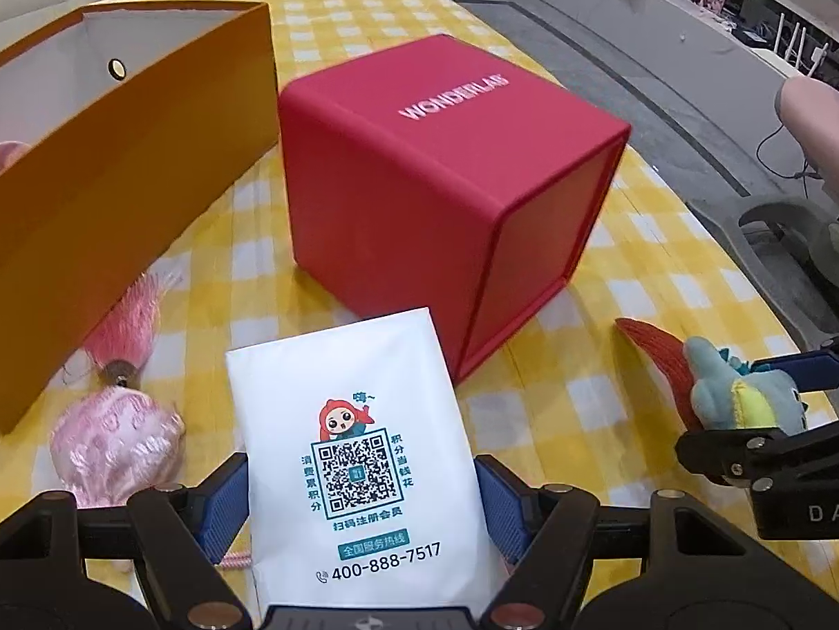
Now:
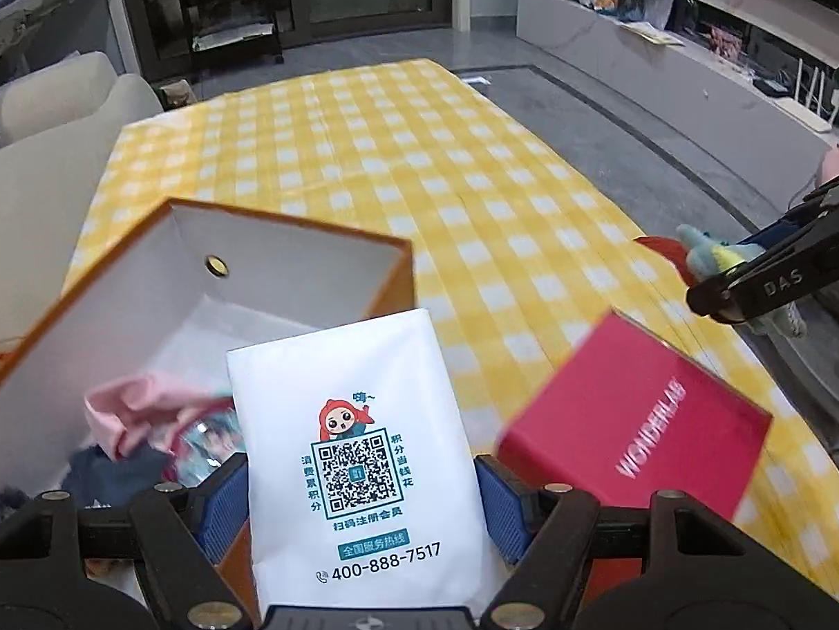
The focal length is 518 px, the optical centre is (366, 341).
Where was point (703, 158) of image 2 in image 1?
[675, 99]
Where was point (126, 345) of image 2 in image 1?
[22, 130]
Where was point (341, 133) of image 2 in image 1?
[275, 0]
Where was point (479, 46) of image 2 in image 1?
out of view
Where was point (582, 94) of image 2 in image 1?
[558, 31]
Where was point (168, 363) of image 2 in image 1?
hidden
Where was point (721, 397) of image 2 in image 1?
[556, 94]
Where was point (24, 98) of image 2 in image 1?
out of view
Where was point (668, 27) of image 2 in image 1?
out of view
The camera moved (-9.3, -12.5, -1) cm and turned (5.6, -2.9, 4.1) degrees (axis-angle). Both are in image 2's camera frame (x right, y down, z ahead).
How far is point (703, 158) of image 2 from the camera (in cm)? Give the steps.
Match in image 1: (675, 99)
Lens distortion: too large to triangulate
Depth by eye ≈ 135.5 cm
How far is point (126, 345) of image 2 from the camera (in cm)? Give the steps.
Match in image 1: (22, 130)
Lens distortion: too large to triangulate
Depth by eye ≈ 37.5 cm
